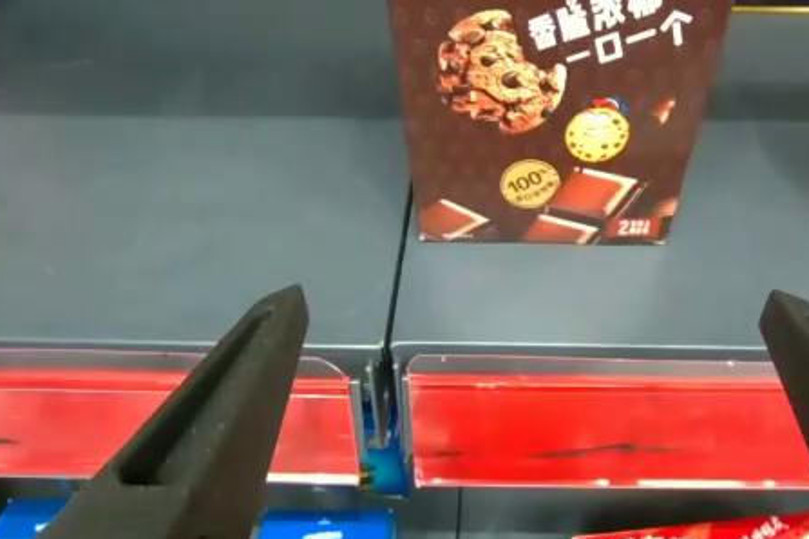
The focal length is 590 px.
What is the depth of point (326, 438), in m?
0.202
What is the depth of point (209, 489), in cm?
7.7
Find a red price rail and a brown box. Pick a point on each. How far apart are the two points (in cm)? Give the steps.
Red price rail: at (581, 424), depth ≈ 19.6 cm
Brown box: at (554, 84), depth ≈ 17.6 cm
Offset in the image plane ≈ 10.5 cm
Depth offset = 19.6 - 17.6 = 2.0 cm
Total distance = √(offset in the image plane² + depth offset²) = √(10.5² + 2.0²) = 10.7 cm
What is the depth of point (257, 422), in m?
0.094
